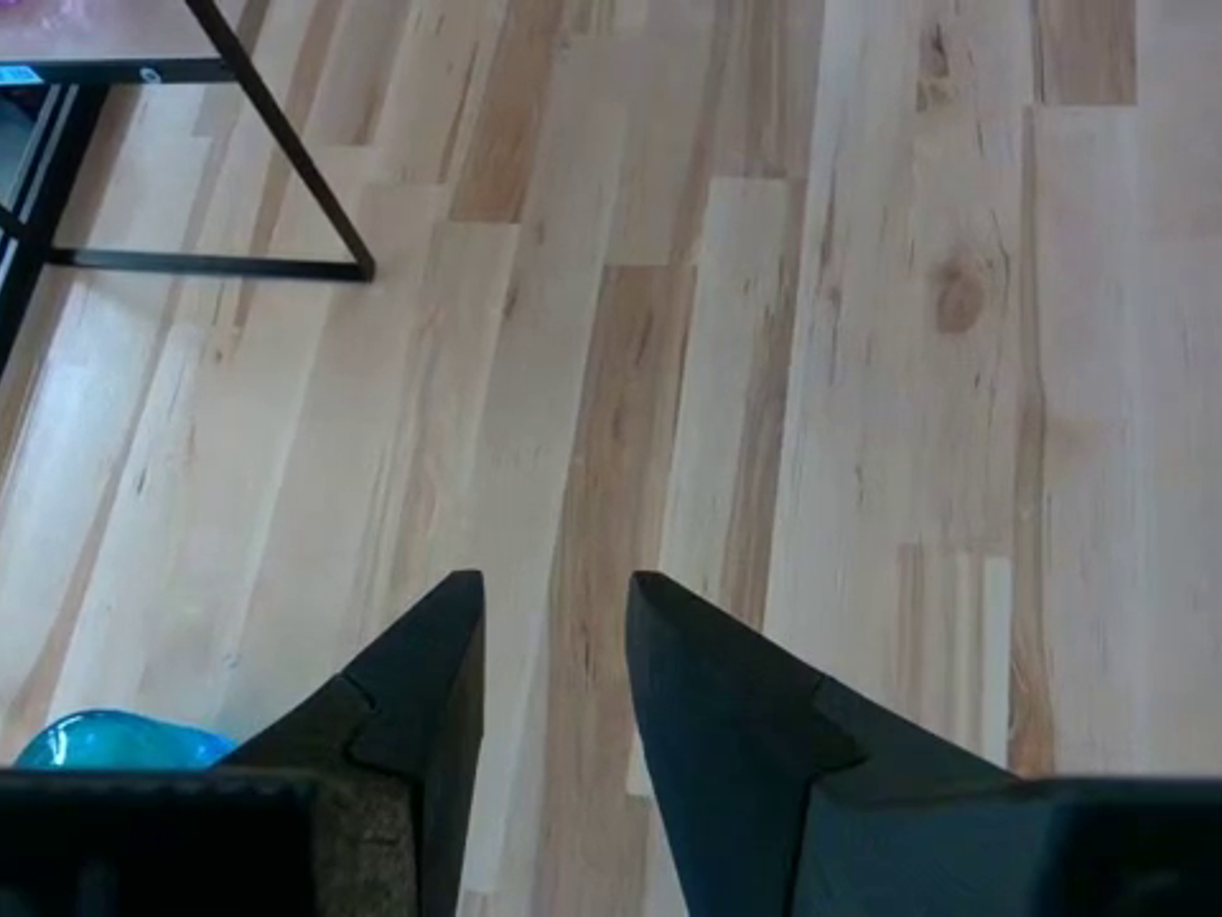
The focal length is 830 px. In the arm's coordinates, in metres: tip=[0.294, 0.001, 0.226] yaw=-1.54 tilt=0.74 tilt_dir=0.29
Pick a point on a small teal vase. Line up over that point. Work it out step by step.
Small teal vase: pixel (98, 739)
Where the gripper would land: (659, 722)
Offset right in the picture ≈ -0.187 m
Offset up in the picture ≈ -0.008 m
Picture right, in the arm's axes = (cos(yaw), sin(yaw)) = (cos(-1.54), sin(-1.54)) = (0.031, -1.000)
Picture up, in the arm's axes = (-sin(yaw), cos(yaw)) = (1.000, 0.031)
Move = offset right × picture right + offset up × picture up = -0.187 × (0.031, -1.000) + (-0.008) × (1.000, 0.031) = (-0.014, 0.187) m
New position = tip + move = (0.294, 0.001) + (-0.014, 0.187) = (0.280, 0.188) m
Length of the move = √((-0.014)² + 0.187²) = 0.188 m
Lined up before moving (within 0.02 m)? 0.188 ≥ 0.02, so no
